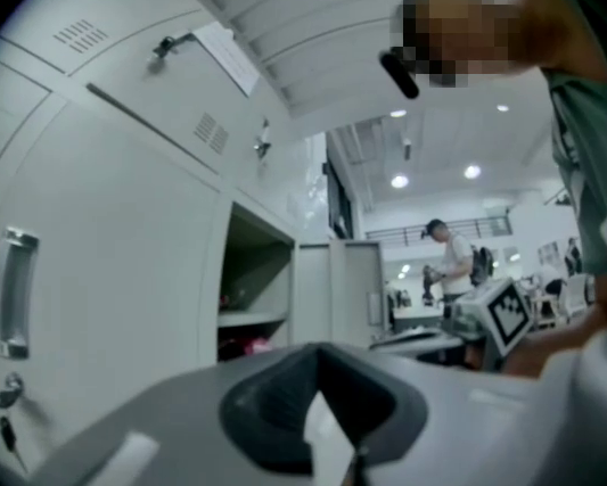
**Question:** Is the spot at (333, 280) more in the foreground than the spot at (220, 202)? Return a boolean.
**Answer:** false

**Question:** Okay, the spot at (224, 236) versus the spot at (314, 202): which one's closer to the camera?
**Answer:** the spot at (224, 236)

**Question:** What depth does the camera see the spot at (298, 198) at?
**Answer:** about 55.7 centimeters

**Question:** Is the spot at (183, 270) nearer than 16 centimeters to the camera or not? Return a boolean.
**Answer:** false

**Question:** Where along the depth axis is the spot at (188, 303), counting from the camera?
**Answer:** about 19.9 centimeters

